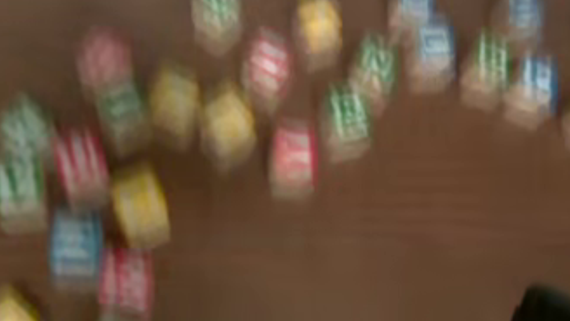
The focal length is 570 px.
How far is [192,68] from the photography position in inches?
17.85

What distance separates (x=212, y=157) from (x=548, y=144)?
0.284 meters

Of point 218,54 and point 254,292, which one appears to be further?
point 218,54

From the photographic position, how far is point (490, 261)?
1.442 feet

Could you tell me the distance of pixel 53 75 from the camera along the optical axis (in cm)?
42.6

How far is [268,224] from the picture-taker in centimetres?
41.5

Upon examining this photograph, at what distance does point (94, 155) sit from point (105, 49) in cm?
8.8

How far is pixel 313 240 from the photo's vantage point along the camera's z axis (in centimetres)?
41.7

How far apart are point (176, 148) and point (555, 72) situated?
35.2cm

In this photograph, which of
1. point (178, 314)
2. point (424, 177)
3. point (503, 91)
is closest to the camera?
point (178, 314)

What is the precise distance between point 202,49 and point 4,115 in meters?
0.164

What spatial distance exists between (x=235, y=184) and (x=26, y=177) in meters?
0.146

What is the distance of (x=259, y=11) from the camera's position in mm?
492

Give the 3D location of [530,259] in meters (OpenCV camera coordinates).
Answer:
(0.183, 0.073, 0.447)

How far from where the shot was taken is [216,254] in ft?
1.305

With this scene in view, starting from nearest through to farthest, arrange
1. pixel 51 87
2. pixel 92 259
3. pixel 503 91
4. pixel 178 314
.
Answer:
pixel 92 259
pixel 178 314
pixel 51 87
pixel 503 91

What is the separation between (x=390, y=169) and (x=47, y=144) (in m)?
0.257

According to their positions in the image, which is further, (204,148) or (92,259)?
(204,148)

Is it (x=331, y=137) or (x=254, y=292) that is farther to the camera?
(x=331, y=137)

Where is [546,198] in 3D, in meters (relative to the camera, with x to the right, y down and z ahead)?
(0.207, 0.029, 0.472)

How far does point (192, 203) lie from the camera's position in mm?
408

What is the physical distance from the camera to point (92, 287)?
37.2 cm

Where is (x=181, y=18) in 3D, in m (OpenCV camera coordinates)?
(-0.089, -0.122, 0.471)
